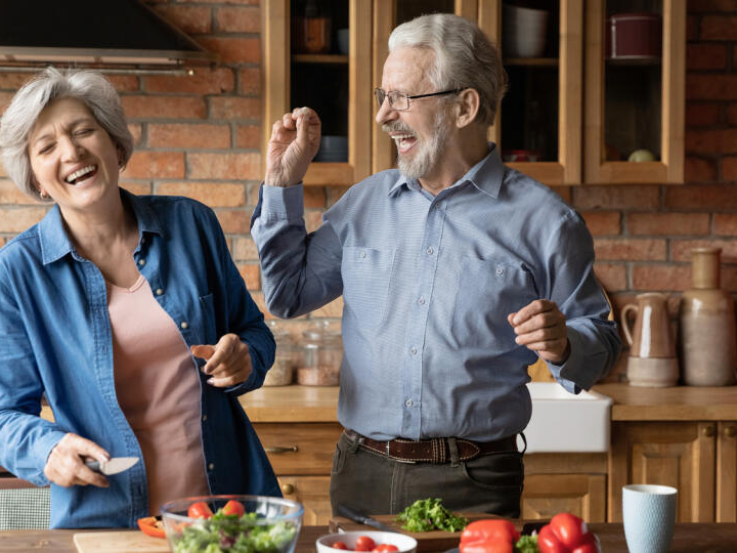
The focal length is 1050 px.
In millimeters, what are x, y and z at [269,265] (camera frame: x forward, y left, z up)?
(2046, 192, 21)

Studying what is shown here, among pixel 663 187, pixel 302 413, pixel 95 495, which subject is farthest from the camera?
pixel 663 187

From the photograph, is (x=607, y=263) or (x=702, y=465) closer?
(x=702, y=465)

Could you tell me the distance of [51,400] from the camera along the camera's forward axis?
1706mm

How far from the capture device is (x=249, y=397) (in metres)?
2.93

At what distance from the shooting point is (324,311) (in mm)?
3408

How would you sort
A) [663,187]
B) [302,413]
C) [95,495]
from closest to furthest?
[95,495], [302,413], [663,187]

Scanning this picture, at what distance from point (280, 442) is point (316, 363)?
0.53 m

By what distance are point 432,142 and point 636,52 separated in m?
1.38

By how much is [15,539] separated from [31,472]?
105 mm

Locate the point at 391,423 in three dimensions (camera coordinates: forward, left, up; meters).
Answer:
(1.92, -0.04, -0.27)

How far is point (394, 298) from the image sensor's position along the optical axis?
77.2 inches

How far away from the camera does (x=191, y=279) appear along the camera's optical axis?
6.00 ft

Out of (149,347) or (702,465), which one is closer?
(149,347)

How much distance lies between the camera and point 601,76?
3.10 m

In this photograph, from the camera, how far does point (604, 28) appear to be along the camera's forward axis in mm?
3103

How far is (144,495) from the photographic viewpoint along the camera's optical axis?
1735mm

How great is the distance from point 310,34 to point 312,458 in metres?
1.22

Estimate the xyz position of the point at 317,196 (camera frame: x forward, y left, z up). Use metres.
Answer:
(3.34, 0.16, 0.25)

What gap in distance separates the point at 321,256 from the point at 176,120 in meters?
1.35

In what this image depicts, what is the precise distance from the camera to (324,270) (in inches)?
83.0

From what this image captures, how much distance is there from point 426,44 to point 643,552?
99 centimetres
